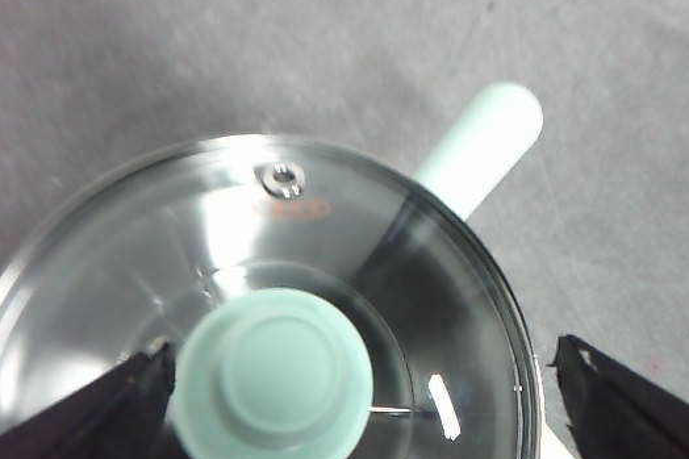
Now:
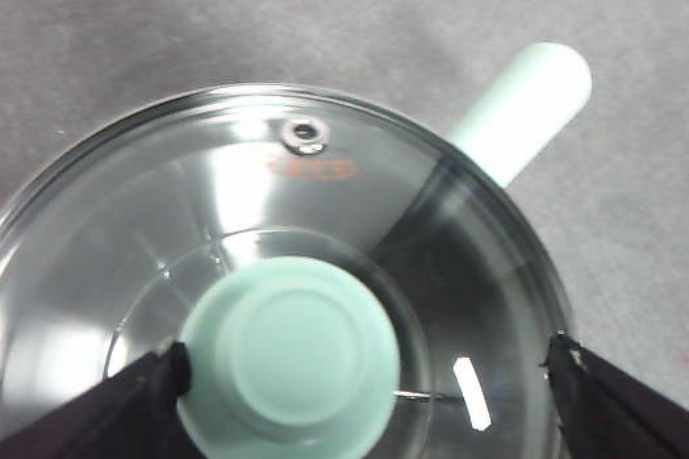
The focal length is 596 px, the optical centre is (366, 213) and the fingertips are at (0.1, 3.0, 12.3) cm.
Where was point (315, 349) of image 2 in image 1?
[299, 368]
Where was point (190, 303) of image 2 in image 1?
[183, 335]
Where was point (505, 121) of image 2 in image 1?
[467, 156]
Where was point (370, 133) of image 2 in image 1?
[343, 176]
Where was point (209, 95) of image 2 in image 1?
[197, 148]
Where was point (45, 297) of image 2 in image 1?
[56, 336]
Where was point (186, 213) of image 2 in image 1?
[178, 254]
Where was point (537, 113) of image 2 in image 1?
[495, 148]
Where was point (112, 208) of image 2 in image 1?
[112, 253]
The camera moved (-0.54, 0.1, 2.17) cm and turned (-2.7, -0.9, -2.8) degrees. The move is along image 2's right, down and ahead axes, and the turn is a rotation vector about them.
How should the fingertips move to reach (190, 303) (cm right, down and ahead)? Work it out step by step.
In image 1: (183, 335)
Lens distortion: small
Corrected for the turn = (183, 335) rotated by (2.7, 0.9, 2.8) degrees = (190, 297)
Parallax in y = 297 - 303 = -6 px, too small to triangulate
Depth ≈ 17.0 cm
Right of the camera = (x - centre x) * depth / focal length = (190 - 366) * 17.0 / 596 = -5.0 cm
Down from the camera = (y - centre y) * depth / focal length = (303 - 213) * 17.0 / 596 = 2.6 cm
Offset = (right, down, depth) - fingertips = (-5.0, 2.6, 17.0) - (0.1, 3.0, 12.3) = (-5.1, -0.4, 4.7) cm
Between the fingers? no
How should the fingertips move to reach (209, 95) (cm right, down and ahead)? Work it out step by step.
In image 1: (197, 148)
Lens distortion: small
Corrected for the turn = (197, 148) rotated by (2.7, 0.9, 2.8) degrees = (210, 112)
Parallax in y = 112 - 95 = 17 px
Pixels from centre = 112 - 213 = -101 px
Depth = (focal length * move down - pixels from centre * move ahead) / parallax = (596 * 0.1 - (-101) * 2.17) / 17 = (59.6 - (-219.17)) / 17 = 278.77 / 17 = 16.4 cm
Right of the camera = (x - centre x) * depth / focal length = (209 - 366) * 16.4 / 596 = -4.3 cm
Down from the camera = (y - centre y) * depth / focal length = (95 - 213) * 16.4 / 596 = -3.2 cm
Offset = (right, down, depth) - fingertips = (-4.3, -3.2, 16.4) - (0.1, 3.0, 12.3) = (-4.4, -6.2, 4.1) cm
Between the fingers? no
